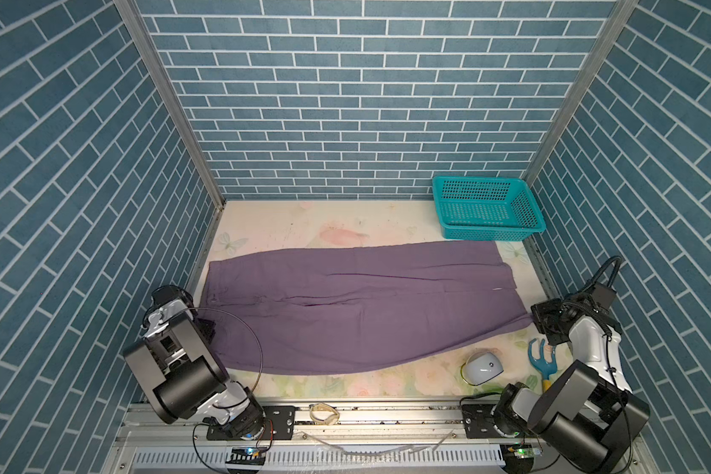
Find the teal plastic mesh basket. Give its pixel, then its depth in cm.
(466, 208), 121.7 cm
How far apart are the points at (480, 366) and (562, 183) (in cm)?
65.4
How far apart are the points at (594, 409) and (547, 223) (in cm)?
74.5
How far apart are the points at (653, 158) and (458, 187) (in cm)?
56.7
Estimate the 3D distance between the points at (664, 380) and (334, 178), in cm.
105.1
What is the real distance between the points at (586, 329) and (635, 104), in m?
0.57
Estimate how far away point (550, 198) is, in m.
1.07
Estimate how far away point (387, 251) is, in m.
1.09
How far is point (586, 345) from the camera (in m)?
0.51
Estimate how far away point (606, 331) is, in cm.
52.3
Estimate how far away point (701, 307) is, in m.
0.60
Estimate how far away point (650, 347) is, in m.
0.71
